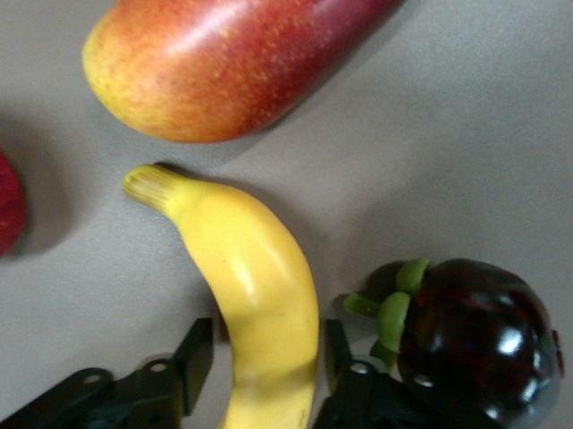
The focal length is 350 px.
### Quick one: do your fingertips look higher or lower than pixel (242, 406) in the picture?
higher

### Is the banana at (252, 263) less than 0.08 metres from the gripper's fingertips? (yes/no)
yes

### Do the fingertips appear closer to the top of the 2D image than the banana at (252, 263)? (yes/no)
no

